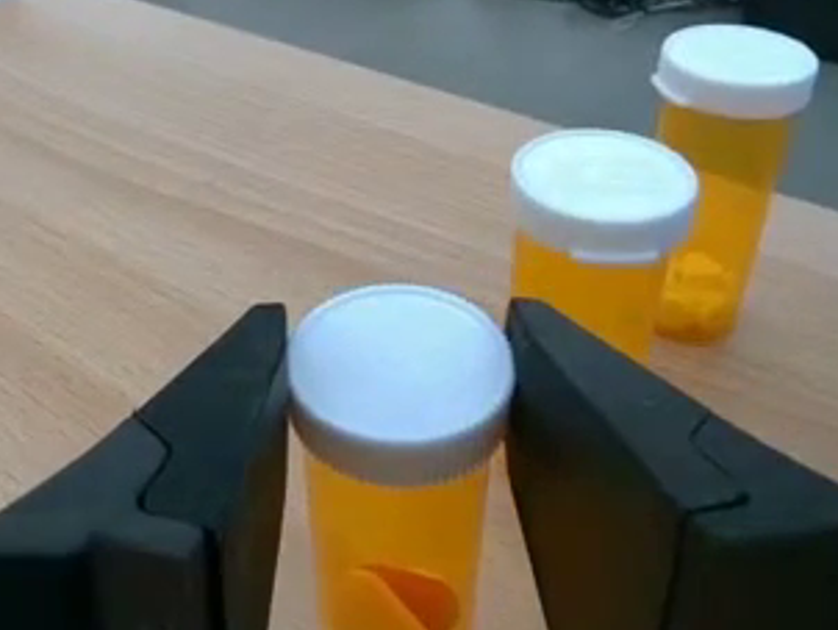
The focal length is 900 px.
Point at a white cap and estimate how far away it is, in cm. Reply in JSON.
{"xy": [400, 370], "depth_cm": 9.5}
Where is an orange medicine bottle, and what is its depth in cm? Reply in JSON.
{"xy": [398, 464], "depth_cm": 8.8}
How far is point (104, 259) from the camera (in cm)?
22.6
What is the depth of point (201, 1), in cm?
285.3
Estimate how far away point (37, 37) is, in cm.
34.6
